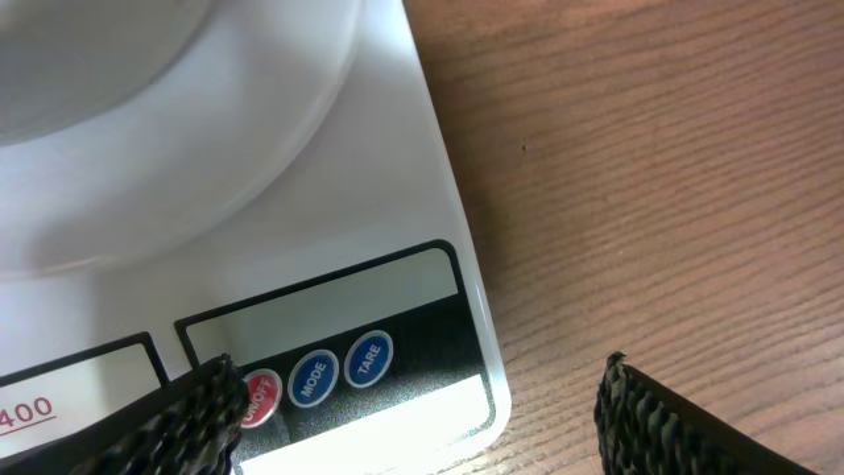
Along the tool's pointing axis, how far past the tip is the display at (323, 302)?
0.015 meters

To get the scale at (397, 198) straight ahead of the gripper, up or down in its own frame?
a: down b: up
b

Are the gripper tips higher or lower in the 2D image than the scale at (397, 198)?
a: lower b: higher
a

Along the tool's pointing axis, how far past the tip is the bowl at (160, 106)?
0.012 meters

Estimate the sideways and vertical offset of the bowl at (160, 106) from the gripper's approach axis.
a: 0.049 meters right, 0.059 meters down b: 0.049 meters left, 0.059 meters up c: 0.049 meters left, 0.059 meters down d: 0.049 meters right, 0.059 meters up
b

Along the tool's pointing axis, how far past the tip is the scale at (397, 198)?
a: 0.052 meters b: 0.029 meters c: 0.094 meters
b

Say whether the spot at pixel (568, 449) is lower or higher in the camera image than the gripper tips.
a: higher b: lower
b

